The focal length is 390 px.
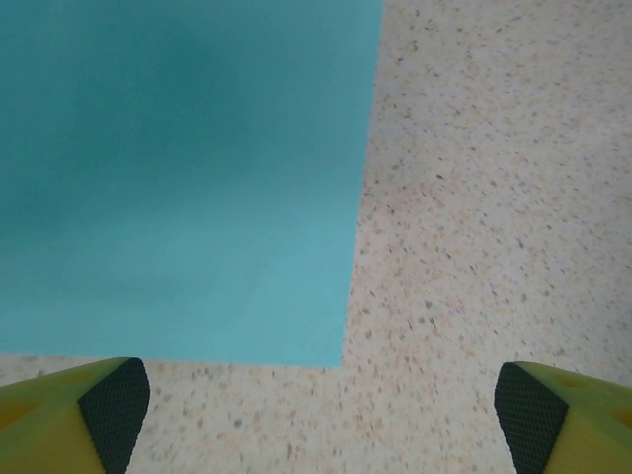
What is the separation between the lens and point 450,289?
0.690 ft

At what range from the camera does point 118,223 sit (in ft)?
0.490

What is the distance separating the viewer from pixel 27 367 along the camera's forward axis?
0.444 ft

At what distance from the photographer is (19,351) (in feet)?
0.443

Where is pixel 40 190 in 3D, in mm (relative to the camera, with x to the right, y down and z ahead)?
(-101, -17, 140)

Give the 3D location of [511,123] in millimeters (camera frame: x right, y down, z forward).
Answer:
(120, -69, 236)

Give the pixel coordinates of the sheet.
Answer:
[178, 178]

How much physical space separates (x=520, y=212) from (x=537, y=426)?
0.606 feet

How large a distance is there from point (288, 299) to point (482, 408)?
132 millimetres

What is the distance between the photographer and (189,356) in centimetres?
15.7

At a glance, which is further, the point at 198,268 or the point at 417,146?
the point at 417,146

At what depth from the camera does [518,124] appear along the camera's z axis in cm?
23.8

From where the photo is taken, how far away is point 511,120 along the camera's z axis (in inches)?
9.28

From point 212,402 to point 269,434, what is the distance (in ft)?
0.097

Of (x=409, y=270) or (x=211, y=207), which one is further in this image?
(x=409, y=270)

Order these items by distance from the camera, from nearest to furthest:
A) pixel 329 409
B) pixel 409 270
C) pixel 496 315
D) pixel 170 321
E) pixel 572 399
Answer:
pixel 572 399 < pixel 170 321 < pixel 329 409 < pixel 409 270 < pixel 496 315

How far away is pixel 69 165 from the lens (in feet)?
0.473

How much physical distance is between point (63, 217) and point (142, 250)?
30 mm
